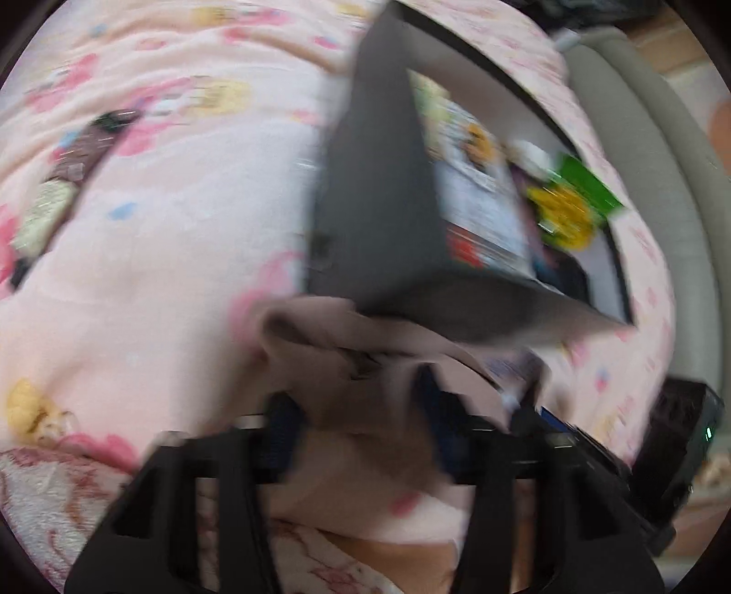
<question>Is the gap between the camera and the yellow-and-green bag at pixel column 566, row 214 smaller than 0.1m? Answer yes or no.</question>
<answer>No</answer>
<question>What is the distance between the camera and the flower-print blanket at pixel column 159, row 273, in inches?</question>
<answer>Approximately 4.2in</answer>
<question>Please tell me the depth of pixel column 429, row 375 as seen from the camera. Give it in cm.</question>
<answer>Approximately 10.5cm</answer>
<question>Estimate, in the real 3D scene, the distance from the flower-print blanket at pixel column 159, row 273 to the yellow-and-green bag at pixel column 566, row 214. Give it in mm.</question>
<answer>Approximately 333mm</answer>
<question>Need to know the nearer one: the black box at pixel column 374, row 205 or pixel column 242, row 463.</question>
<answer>Pixel column 242, row 463</answer>
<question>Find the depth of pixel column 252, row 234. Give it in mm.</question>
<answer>Approximately 135mm</answer>
